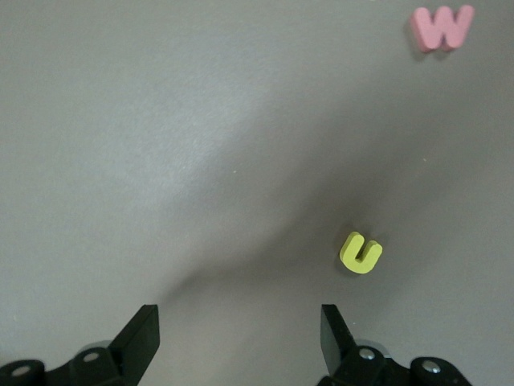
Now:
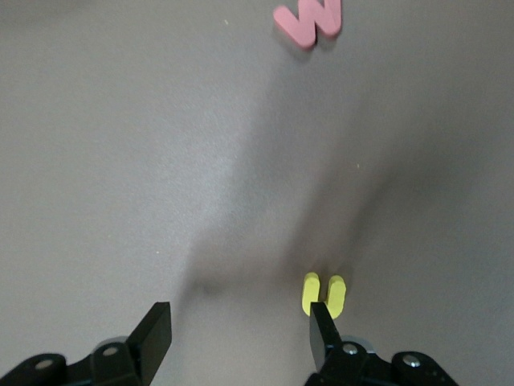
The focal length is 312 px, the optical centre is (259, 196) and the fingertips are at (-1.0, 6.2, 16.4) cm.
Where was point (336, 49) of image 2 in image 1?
[446, 60]
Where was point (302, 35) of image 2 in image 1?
[430, 39]
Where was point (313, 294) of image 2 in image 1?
[356, 247]
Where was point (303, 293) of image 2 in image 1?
[348, 245]
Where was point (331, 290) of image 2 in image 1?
[369, 250]
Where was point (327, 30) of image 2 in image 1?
[450, 42]
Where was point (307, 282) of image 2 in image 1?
[353, 238]
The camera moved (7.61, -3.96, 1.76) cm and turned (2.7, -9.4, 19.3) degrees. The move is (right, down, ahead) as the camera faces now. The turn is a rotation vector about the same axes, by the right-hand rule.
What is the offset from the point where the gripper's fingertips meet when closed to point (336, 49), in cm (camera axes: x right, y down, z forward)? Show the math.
Same point in image 1: (446, 60)
Lens distortion: small
Without the rotation = (446, 60) rotated by (-2.7, 9.4, -19.3) degrees = (456, -3)
Disparity in x = 456 - 336 = 120 px
Pixels from centre = 456 - 259 = 197 px
Depth = (focal length · move right - pixels from centre · move ahead) / disparity = (312 · 7.61 - 197 · 1.76) / 120 = (2374.32 - 346.72) / 120 = 2027.6 / 120 = 16.9 cm
Right of the camera = (x - centre x) · depth / focal length = (336 - 259) · 16.9 / 312 = 4.2 cm
Down from the camera = (y - centre y) · depth / focal length = (49 - 196) · 16.9 / 312 = -8.0 cm
Offset = (right, down, depth) - fingertips = (4.2, -8.0, 16.9) - (-1.0, 6.2, 16.4) = (5.2, -14.2, 0.5) cm
Between the fingers? no
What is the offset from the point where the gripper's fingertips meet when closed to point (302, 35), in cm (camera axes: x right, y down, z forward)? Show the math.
Same point in image 1: (430, 39)
Lens distortion: small
Without the rotation = (430, 39) rotated by (-2.7, 9.4, -19.3) degrees = (430, -16)
Disparity in x = 430 - 302 = 128 px
Pixels from centre = 430 - 259 = 171 px
Depth = (focal length · move right - pixels from centre · move ahead) / disparity = (312 · 7.61 - 171 · 1.76) / 128 = (2374.32 - 300.96) / 128 = 2073.36 / 128 = 16.2 cm
Right of the camera = (x - centre x) · depth / focal length = (302 - 259) · 16.2 / 312 = 2.2 cm
Down from the camera = (y - centre y) · depth / focal length = (35 - 196) · 16.2 / 312 = -8.4 cm
Offset = (right, down, depth) - fingertips = (2.2, -8.4, 16.2) - (-1.0, 6.2, 16.4) = (3.2, -14.6, -0.2) cm
Between the fingers? no
